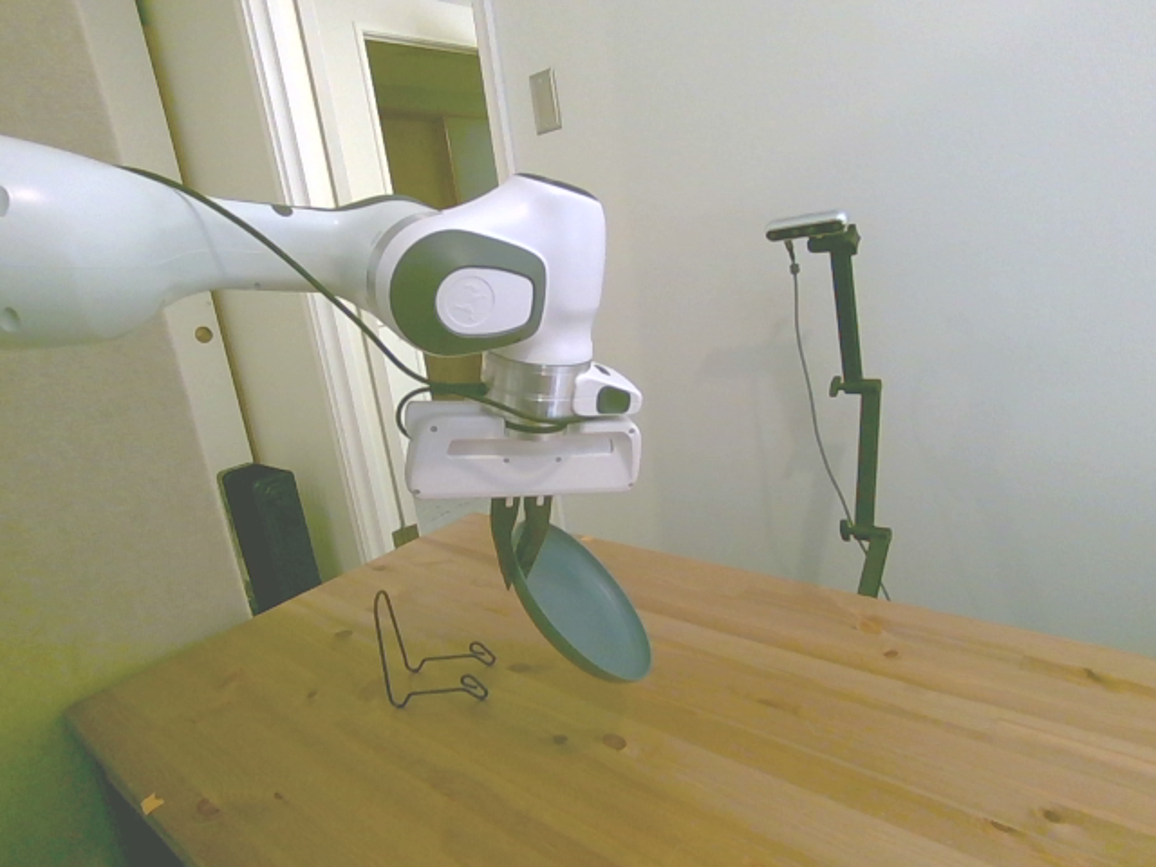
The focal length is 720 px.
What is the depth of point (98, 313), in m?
0.375
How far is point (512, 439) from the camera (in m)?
0.578
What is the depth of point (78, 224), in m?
0.353
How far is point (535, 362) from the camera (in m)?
0.531
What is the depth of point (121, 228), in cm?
37.4
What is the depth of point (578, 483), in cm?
61.0
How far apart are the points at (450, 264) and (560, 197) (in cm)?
9.8
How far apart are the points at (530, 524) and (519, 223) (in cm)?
25.9
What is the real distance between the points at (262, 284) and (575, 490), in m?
0.290
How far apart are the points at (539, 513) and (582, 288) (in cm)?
20.4
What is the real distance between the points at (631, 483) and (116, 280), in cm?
40.1
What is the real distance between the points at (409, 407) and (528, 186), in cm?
18.8
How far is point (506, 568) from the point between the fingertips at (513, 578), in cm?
2.5
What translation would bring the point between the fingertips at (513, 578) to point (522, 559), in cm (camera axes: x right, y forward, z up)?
1.0, -1.9, 2.1
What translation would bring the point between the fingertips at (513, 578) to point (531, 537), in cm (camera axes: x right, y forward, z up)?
1.8, -2.5, 4.1
